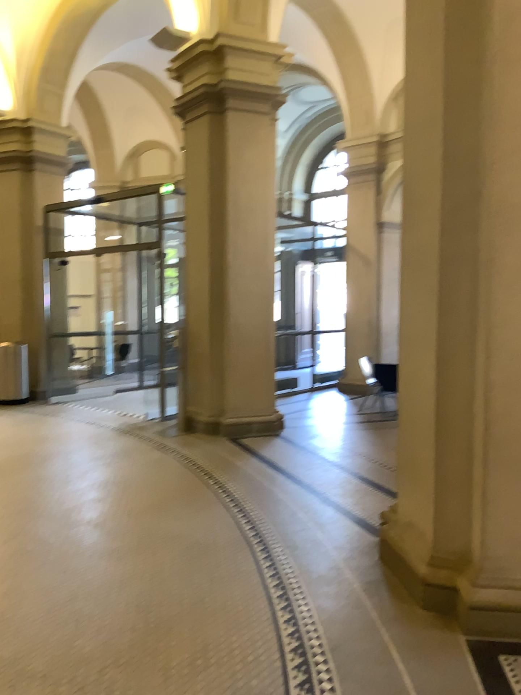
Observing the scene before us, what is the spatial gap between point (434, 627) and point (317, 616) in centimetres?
57

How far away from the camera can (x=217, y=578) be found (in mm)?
3307

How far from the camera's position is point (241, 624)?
283 cm

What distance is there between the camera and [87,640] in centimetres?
269

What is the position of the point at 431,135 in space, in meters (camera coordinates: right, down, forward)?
(0.89, -1.05, 2.97)

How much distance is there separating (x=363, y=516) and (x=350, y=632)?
1.57 meters

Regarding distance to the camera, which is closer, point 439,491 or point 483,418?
point 483,418

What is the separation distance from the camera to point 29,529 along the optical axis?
402 centimetres

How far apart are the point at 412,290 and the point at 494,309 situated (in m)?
0.57

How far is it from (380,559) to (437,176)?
7.42 feet

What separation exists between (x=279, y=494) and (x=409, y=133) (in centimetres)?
298

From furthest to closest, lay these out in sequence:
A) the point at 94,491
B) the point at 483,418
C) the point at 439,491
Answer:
the point at 94,491, the point at 439,491, the point at 483,418

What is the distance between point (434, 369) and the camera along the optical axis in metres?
3.02

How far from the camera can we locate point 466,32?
9.18 ft

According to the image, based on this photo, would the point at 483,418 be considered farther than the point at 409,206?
No

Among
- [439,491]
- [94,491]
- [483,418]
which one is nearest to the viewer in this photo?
[483,418]

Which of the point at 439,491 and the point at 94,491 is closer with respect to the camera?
the point at 439,491

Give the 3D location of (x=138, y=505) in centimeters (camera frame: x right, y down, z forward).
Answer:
(-95, 129, 452)

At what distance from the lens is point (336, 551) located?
369cm

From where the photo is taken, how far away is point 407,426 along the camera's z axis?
10.7 ft

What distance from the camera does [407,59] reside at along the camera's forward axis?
127 inches

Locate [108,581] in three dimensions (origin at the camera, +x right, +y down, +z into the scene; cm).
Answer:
(-86, 137, 328)

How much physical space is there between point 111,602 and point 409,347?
2118mm
